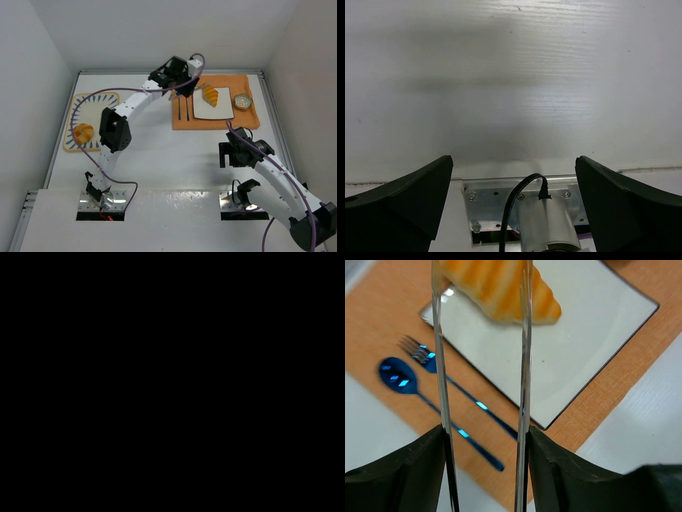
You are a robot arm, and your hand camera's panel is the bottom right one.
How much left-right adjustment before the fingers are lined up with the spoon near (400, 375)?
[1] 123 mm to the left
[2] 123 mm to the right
1
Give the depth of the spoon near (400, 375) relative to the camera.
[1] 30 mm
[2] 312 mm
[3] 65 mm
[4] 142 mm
2
